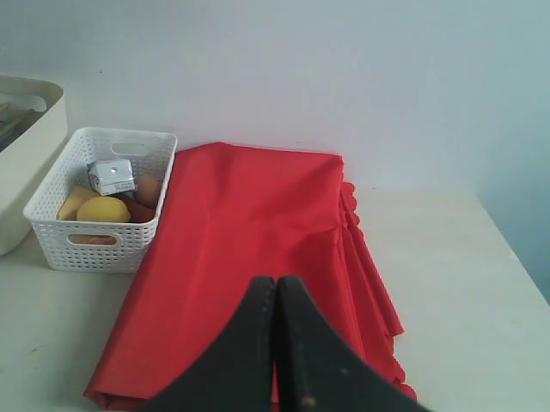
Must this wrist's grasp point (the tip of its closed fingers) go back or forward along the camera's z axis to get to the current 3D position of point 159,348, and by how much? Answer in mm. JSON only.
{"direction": "forward", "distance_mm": 319}

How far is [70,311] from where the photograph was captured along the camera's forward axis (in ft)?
1.590

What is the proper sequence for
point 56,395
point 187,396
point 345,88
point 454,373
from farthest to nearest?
1. point 345,88
2. point 454,373
3. point 56,395
4. point 187,396

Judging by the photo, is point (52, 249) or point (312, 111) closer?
point (52, 249)

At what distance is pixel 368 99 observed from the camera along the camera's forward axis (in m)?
0.646

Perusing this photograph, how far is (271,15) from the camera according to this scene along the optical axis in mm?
574

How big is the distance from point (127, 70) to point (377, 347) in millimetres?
501

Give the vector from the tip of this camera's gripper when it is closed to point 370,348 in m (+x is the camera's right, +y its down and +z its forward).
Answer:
(0.107, 0.143, 0.354)

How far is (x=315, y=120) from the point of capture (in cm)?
66.8

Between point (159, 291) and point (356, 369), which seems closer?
point (356, 369)

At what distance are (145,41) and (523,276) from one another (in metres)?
0.630

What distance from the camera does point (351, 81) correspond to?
62.9 centimetres

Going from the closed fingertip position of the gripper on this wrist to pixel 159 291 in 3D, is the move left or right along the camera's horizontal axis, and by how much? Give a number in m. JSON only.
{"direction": "left", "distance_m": 0.128}

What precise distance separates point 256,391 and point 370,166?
26.75 inches

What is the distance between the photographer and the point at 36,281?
511mm

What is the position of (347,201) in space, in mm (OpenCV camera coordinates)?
(121, 19, 687)

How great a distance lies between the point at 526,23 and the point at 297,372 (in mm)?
660

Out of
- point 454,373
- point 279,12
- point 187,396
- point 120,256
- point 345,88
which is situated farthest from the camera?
point 345,88

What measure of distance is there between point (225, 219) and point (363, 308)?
0.226 meters

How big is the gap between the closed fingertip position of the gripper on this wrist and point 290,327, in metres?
0.032

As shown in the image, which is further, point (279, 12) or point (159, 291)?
point (279, 12)

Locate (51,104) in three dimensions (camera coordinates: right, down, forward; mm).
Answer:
(-330, -127, 638)

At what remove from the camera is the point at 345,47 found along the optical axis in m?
0.598

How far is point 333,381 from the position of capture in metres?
0.069

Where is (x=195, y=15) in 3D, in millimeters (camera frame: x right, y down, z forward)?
(-104, -234, 574)

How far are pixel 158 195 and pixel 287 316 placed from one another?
55.0 centimetres

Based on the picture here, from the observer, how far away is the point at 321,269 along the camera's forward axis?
1.800ft
